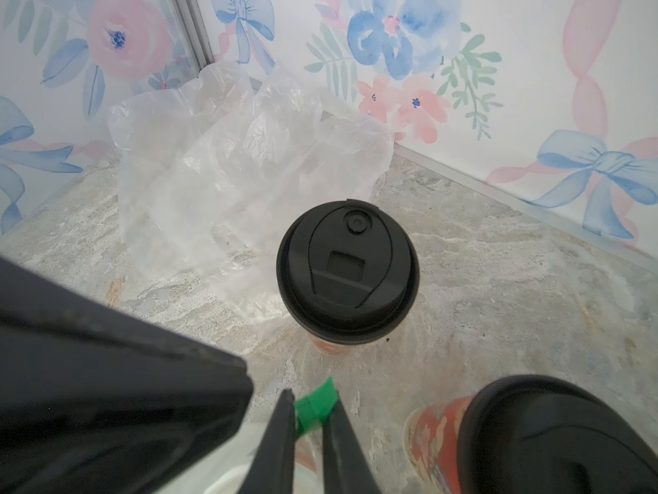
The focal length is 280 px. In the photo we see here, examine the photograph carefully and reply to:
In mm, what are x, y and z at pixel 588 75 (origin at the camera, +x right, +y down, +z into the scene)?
(271, -167, 306)

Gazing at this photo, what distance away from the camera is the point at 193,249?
36.6cm

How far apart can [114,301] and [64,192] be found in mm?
212

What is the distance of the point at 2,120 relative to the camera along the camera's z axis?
36.3cm

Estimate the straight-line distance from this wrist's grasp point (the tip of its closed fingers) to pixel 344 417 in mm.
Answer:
20

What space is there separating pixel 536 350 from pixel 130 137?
23.77 inches

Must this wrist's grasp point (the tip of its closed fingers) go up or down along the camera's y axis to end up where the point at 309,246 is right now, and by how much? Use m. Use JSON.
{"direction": "up", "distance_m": 0.051}

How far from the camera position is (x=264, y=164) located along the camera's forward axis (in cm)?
40.0

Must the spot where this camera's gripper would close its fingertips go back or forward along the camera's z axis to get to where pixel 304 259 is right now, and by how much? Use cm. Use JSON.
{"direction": "forward", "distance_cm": 7.2}

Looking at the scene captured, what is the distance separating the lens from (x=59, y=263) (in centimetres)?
35.0

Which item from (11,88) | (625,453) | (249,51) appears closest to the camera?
(625,453)

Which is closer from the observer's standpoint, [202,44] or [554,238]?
[554,238]

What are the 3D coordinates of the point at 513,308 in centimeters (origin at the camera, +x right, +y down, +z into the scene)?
(22.2, 7.0, 34.8)

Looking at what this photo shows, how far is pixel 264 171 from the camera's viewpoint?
402mm

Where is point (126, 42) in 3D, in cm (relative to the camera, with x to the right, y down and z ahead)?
(-35.1, -33.0, 45.8)

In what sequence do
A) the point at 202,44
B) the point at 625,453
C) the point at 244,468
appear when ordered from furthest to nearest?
the point at 202,44 > the point at 244,468 > the point at 625,453

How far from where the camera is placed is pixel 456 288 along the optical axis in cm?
35.6

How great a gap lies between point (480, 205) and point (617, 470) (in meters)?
0.336

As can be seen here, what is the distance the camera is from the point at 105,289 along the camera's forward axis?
338 mm

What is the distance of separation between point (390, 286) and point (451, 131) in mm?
348

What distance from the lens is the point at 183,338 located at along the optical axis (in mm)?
52

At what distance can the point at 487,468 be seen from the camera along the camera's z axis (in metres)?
0.131

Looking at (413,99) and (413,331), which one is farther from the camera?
(413,99)

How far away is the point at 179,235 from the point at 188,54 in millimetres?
417

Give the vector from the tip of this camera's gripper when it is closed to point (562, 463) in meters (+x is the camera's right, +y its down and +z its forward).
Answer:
(0.109, 0.039, 0.034)

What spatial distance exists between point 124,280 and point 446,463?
0.386 meters

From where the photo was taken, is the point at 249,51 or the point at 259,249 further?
the point at 249,51
